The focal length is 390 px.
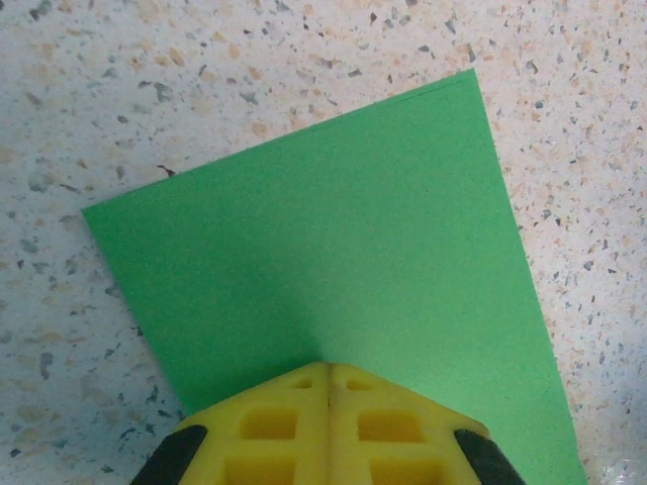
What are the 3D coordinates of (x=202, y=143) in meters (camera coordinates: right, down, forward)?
(-0.025, -0.020, 0.080)

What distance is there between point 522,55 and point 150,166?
0.334 ft

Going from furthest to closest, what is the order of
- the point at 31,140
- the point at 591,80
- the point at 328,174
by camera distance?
the point at 591,80, the point at 328,174, the point at 31,140

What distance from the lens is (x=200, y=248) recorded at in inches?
3.23

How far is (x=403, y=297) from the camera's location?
0.101 meters

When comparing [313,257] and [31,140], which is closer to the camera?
[31,140]

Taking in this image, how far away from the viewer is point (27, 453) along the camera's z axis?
74 mm

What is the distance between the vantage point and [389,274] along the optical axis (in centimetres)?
9.9

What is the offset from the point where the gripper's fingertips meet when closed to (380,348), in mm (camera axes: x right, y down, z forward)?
(13, -7, 7)

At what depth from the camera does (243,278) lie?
0.283ft

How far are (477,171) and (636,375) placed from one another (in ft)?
0.346

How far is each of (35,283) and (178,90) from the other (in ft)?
0.148

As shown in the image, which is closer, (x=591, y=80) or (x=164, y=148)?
(x=164, y=148)

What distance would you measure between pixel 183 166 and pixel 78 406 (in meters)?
0.051

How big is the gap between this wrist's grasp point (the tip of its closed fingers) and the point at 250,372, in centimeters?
1.9

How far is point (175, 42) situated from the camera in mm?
76

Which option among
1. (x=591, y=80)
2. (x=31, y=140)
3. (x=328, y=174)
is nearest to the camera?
(x=31, y=140)

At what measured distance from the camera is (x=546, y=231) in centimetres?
11.8

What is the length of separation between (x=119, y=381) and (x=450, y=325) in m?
0.080

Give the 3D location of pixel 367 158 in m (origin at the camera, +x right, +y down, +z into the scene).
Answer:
(0.010, -0.020, 0.094)

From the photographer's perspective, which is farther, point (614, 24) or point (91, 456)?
point (614, 24)

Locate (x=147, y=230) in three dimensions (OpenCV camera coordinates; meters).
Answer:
(-0.035, -0.002, 0.078)

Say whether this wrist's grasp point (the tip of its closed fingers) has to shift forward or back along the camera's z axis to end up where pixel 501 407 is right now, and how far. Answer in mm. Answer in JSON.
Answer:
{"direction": "forward", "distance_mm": 21}

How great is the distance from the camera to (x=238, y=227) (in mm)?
84

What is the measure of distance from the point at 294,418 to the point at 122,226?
0.160ft

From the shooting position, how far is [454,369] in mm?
108

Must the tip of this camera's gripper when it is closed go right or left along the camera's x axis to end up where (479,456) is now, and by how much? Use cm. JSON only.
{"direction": "right", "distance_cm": 2.2}
